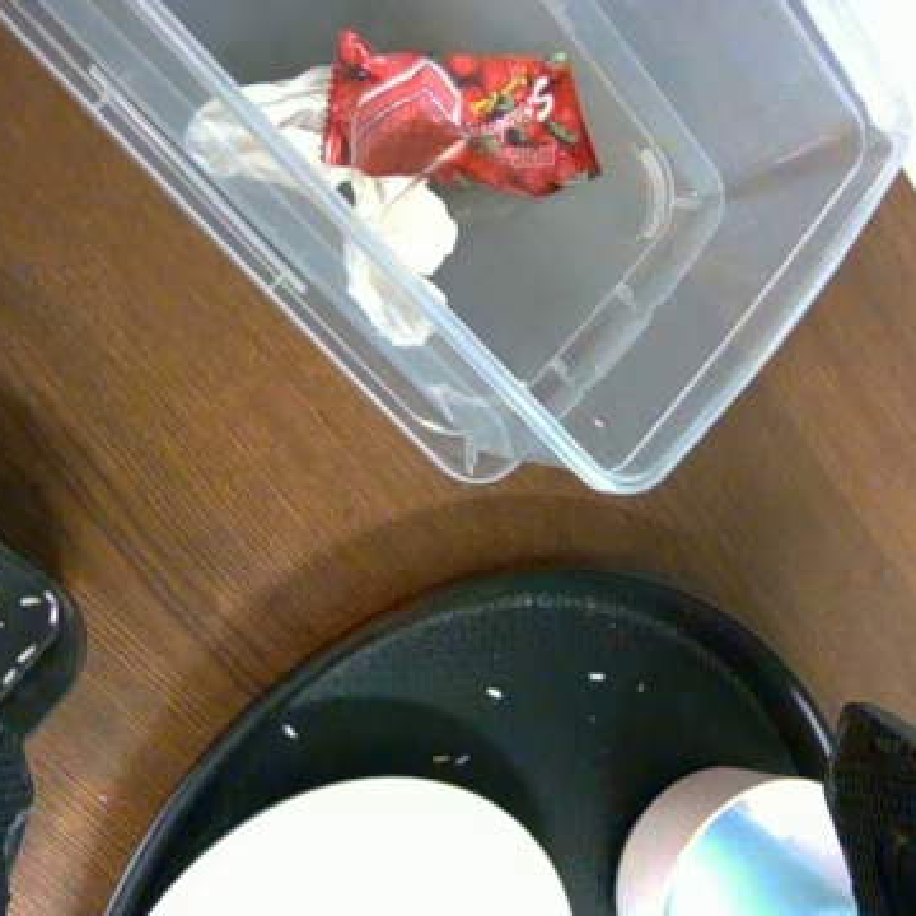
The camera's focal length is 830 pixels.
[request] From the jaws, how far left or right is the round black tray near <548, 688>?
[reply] The lateral shift required before the jaws line up with the round black tray near <548, 688> is 48mm to the right.
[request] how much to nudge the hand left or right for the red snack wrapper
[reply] Lining my fingers up with the red snack wrapper takes a sideways move of 9mm to the right.
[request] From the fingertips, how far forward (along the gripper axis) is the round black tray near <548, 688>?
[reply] To be level with the round black tray near <548, 688>, the gripper must still advance 205mm.
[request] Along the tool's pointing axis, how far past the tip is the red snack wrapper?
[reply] To be level with the red snack wrapper, the gripper must still advance 260mm.
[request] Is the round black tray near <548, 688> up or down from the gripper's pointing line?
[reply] To aim directly at the round black tray near <548, 688>, the end effector must shift, in its own frame, down.
